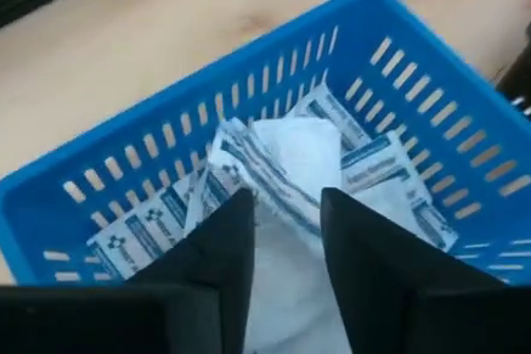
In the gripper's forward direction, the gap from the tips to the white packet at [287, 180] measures 2.9 cm.
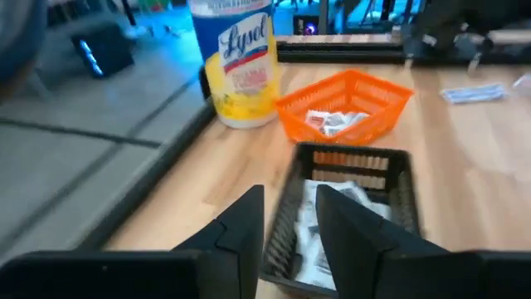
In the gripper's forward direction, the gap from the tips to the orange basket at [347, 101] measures 34.1 cm.
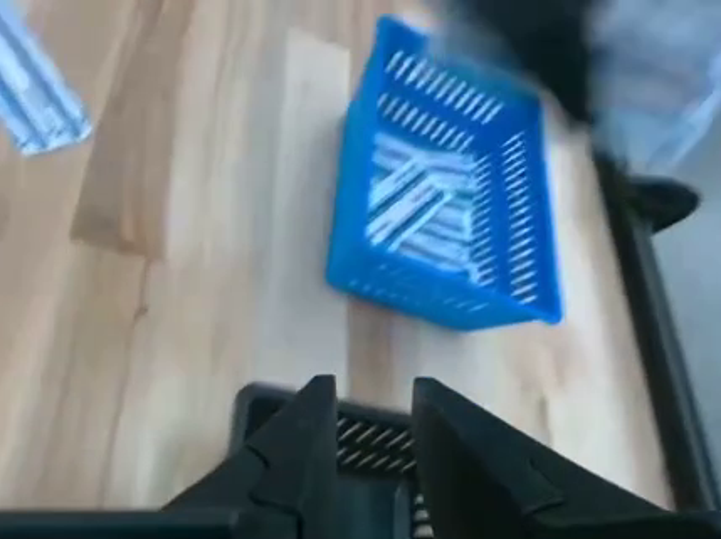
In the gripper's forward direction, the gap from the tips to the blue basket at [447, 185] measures 24.4 cm.
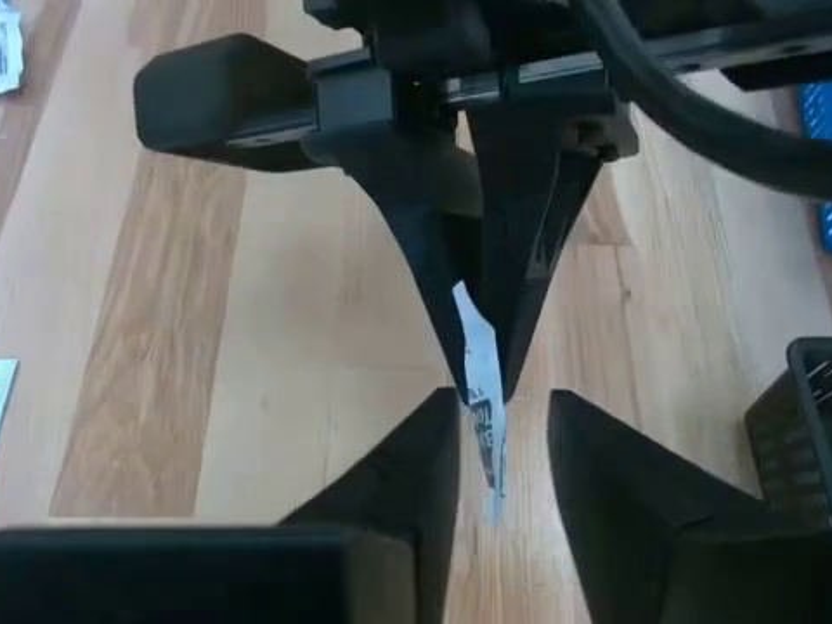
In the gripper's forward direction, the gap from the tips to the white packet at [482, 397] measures 3.4 cm.
